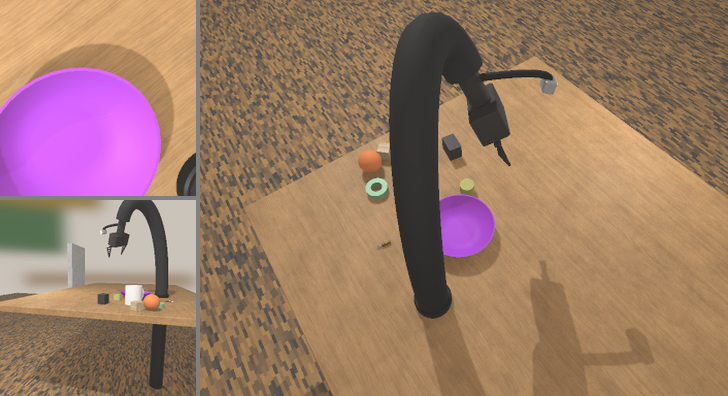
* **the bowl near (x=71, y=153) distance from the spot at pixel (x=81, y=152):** 0.5 inches.
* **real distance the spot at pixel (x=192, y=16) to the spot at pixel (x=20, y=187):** 10.2 inches.
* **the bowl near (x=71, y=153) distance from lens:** 17.1 inches.
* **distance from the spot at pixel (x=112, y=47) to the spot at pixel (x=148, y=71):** 2.0 inches.
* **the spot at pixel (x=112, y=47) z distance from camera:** 16.4 inches.
